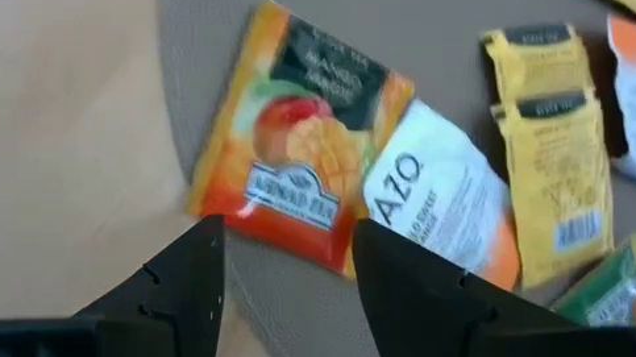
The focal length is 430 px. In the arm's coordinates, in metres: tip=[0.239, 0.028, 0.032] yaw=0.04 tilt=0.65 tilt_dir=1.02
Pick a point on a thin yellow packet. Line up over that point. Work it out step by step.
Thin yellow packet: at (549, 124)
Spot straight below the gripper: (256, 235)
Gap right in the picture ≈ 0.129 m
Gap up in the picture ≈ 0.045 m
Picture right, in the arm's axes = (cos(yaw), sin(yaw)) = (cos(0.04), sin(0.04)) = (0.999, 0.040)
Picture up, in the arm's axes = (-sin(yaw), cos(yaw)) = (-0.040, 0.999)
Move = gap right · picture right + gap up · picture up = 0.129 · (0.999, 0.040) + 0.045 · (-0.040, 0.999) = (0.127, 0.050) m
Target = tip + move = (0.239, 0.028) + (0.127, 0.050) = (0.366, 0.078) m
Length of the move = √(0.127² + 0.050²) = 0.136 m
Already lined up (within 0.02 m)? 0.136 ≥ 0.02, so no
